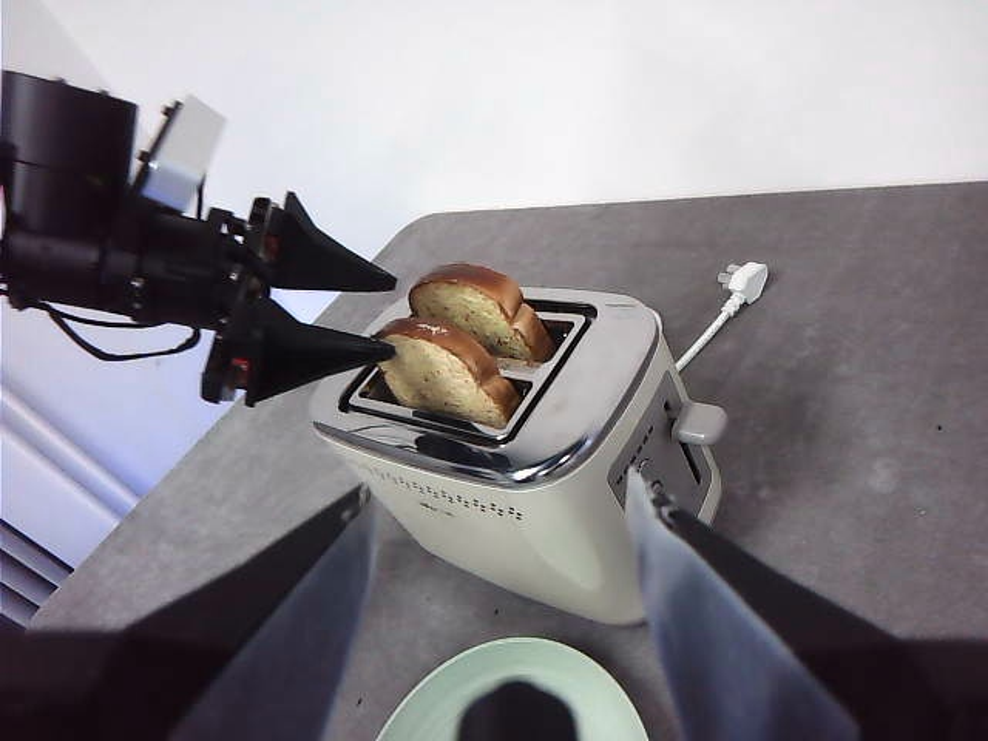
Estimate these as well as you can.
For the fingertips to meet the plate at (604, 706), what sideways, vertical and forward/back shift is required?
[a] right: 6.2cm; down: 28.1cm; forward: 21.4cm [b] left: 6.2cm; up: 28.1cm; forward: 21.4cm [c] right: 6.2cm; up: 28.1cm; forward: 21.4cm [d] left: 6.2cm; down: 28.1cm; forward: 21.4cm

[a] right: 6.2cm; down: 28.1cm; forward: 21.4cm

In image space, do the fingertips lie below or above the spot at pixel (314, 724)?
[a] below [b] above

[b] above

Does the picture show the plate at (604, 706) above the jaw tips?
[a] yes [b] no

[b] no

